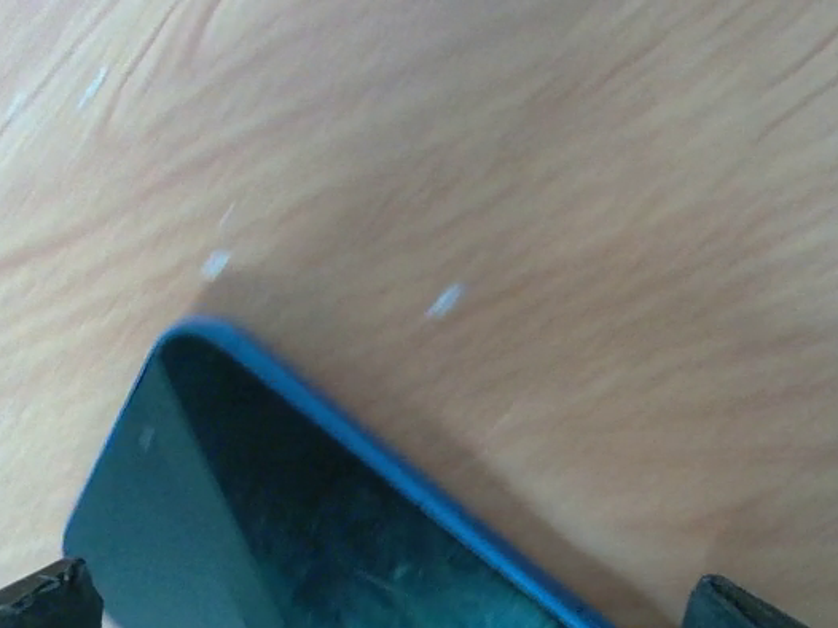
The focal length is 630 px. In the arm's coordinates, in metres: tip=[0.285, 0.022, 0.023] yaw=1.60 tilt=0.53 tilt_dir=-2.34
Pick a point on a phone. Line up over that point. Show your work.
Phone: at (316, 596)
Going straight down, the gripper lands at: (418, 565)
Gap right in the image ≈ -0.020 m
Gap up in the image ≈ -0.009 m
Image right, in the arm's axes = (cos(yaw), sin(yaw)) = (cos(1.60), sin(1.60)) = (-0.029, 1.000)
Image up, in the arm's axes = (-sin(yaw), cos(yaw)) = (-1.000, -0.029)
Move = gap right × image right + gap up × image up = -0.020 × (-0.029, 1.000) + (-0.009) × (-1.000, -0.029) = (0.010, -0.020) m
Goal = tip + move = (0.285, 0.022) + (0.010, -0.020) = (0.295, 0.002) m
Distance to move = √(0.010² + (-0.020)²) = 0.022 m
Lined up before the move (within 0.02 m)? 0.022 ≥ 0.02, so no
